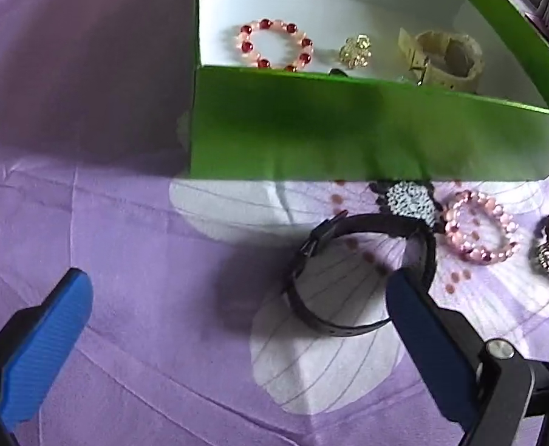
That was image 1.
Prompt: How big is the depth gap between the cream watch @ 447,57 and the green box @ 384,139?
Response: 98 mm.

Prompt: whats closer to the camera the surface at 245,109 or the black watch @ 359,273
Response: The surface at 245,109.

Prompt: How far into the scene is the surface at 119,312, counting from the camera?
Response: 148 mm.

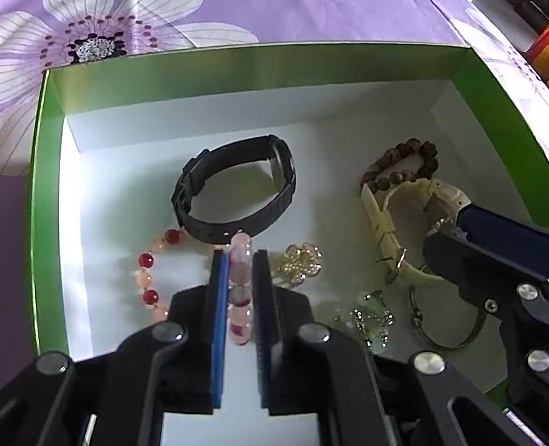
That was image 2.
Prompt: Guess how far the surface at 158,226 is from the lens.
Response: 203 mm.

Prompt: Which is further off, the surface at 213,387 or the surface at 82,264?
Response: The surface at 82,264.

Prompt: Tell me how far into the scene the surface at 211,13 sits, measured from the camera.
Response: 294 mm.

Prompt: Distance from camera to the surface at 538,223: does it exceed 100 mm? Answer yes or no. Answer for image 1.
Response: Yes.

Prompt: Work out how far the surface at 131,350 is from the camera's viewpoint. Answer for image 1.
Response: 142 mm.

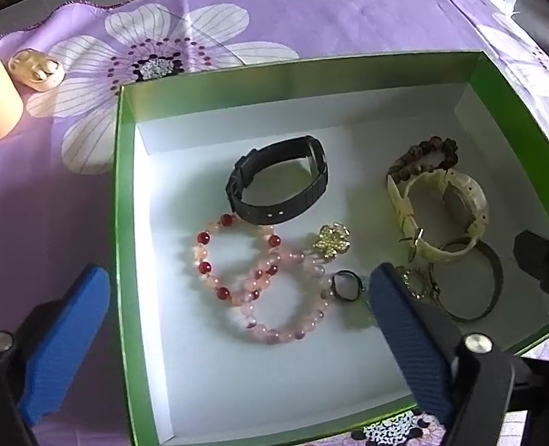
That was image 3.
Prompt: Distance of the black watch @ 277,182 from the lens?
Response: 267 mm.

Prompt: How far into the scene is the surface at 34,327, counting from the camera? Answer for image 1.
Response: 74 mm.

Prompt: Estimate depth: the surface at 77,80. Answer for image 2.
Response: 159 mm.

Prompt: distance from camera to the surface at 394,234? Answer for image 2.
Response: 230 mm.

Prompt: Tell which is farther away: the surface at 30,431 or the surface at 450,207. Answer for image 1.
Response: The surface at 450,207.

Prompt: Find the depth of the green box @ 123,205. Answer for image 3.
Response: 183 mm.

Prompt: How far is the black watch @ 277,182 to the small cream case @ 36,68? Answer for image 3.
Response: 267 mm.

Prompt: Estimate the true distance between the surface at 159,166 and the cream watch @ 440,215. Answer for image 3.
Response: 213 mm.

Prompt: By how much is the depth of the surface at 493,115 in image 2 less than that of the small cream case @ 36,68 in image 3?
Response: 67 mm.

